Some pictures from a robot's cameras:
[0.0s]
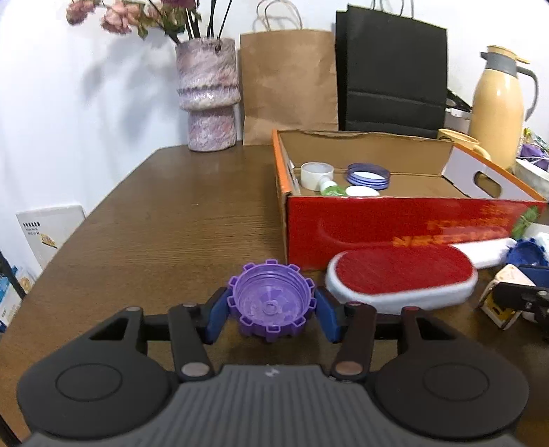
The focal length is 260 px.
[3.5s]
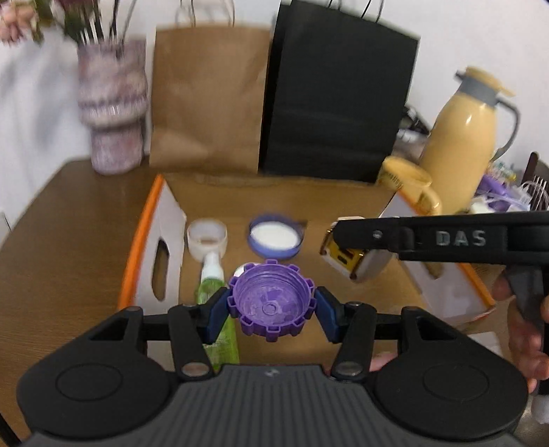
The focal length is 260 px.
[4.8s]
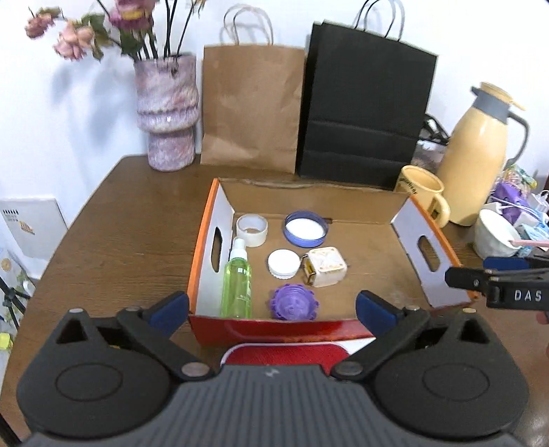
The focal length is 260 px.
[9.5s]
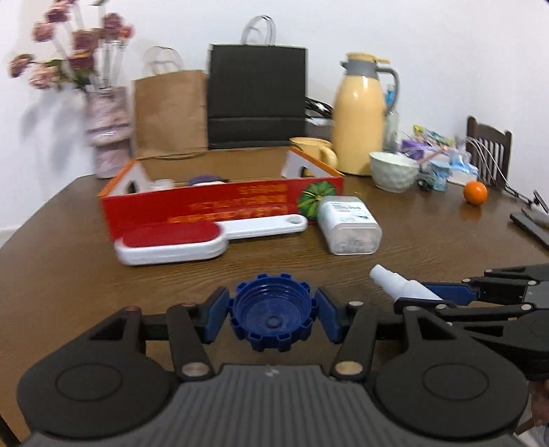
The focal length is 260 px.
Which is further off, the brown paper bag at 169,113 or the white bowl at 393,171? brown paper bag
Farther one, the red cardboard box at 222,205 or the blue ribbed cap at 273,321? red cardboard box
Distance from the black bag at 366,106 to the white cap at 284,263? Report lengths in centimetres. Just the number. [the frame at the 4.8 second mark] 34.3
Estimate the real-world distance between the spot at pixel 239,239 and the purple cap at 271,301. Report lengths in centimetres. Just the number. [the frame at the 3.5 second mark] 17.0
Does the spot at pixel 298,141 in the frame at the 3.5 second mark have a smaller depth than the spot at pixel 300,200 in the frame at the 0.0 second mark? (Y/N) N
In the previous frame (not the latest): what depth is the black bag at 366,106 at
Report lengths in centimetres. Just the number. 45.1
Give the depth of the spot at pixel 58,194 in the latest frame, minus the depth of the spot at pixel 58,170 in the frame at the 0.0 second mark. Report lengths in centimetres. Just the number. -12.4
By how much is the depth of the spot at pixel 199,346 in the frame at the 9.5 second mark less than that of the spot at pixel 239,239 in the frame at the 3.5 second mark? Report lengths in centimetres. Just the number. 24.4
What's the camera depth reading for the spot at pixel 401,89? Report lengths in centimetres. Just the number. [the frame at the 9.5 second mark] 77.9
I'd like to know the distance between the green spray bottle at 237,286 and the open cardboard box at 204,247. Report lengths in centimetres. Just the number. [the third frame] 5.6
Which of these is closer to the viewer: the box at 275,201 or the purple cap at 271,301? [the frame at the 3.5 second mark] purple cap
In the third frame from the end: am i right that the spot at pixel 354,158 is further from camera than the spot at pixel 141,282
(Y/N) Y
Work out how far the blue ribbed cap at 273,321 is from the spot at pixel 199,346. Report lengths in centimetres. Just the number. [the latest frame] 7.6
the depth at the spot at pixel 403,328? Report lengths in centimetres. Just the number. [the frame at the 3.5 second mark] 8.0
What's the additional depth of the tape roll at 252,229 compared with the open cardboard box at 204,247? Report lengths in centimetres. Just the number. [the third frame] 10.4
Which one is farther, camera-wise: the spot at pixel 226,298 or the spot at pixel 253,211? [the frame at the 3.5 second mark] spot at pixel 253,211
